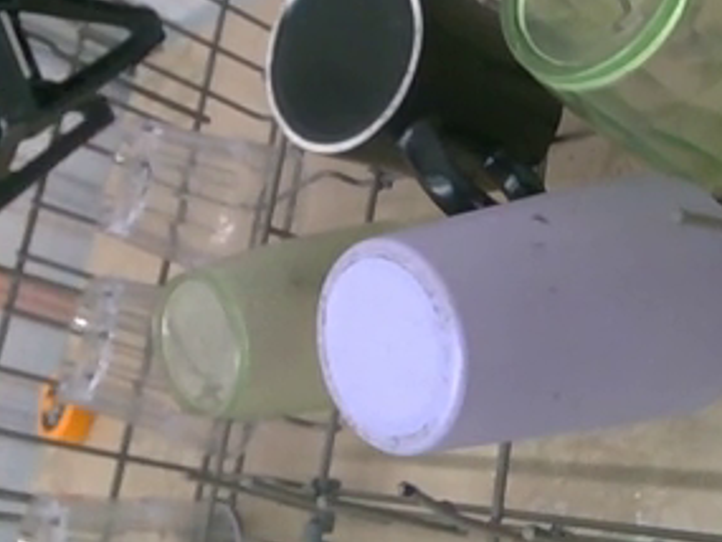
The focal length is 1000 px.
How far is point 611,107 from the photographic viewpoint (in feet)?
0.98

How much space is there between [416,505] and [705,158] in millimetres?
215

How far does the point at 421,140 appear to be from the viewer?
35.4cm

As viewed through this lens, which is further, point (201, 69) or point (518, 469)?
point (201, 69)

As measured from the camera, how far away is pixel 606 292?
288 mm

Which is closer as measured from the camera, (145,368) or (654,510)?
(654,510)

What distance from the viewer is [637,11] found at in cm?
28.3

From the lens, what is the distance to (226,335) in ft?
1.26

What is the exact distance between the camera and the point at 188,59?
0.82 m

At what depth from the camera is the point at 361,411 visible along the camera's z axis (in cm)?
28.3

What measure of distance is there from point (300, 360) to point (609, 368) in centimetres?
13.9

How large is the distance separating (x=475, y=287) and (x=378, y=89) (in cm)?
11.7

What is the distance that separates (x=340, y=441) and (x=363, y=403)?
0.791 ft

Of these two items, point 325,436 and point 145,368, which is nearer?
point 145,368

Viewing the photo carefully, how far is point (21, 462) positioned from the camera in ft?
2.71

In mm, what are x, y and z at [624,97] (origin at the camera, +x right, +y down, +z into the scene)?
(77, -51, 291)

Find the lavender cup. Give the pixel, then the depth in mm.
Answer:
(545, 315), 275 mm

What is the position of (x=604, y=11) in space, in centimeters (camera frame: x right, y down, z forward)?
(7.2, -7.7, 29.3)
